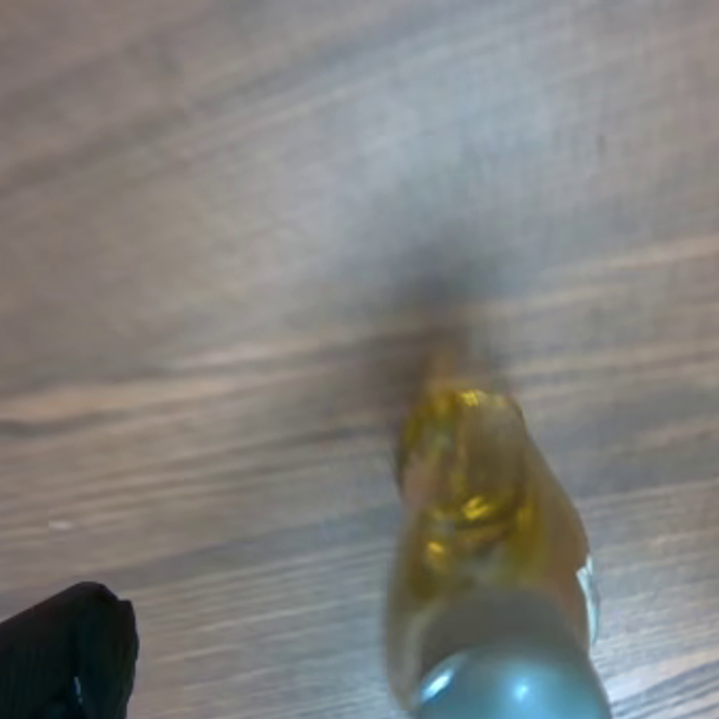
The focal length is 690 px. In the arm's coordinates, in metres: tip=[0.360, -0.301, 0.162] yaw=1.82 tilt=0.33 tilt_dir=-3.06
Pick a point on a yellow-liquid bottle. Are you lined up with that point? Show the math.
Yellow-liquid bottle: at (493, 684)
Spot straight below the gripper: (429, 417)
Offset right in the picture ~ 0.007 m
Offset up in the picture ~ -0.010 m
Picture right, in the arm's axes = (cos(yaw), sin(yaw)) = (cos(1.82), sin(1.82)) = (-0.247, 0.969)
Picture up, in the arm's axes = (-sin(yaw), cos(yaw)) = (-0.969, -0.247)
Move = offset right * picture right + offset up * picture up = 0.007 * (-0.247, 0.969) + (-0.010) * (-0.969, -0.247) = (0.008, 0.009) m
Goal = tip + move = (0.360, -0.301) + (0.008, 0.009) = (0.368, -0.292) m
Length of the move = sqrt(0.008**2 + 0.009**2) = 0.012 m
Lined up (within 0.02 m)? 0.012 < 0.02, so yes
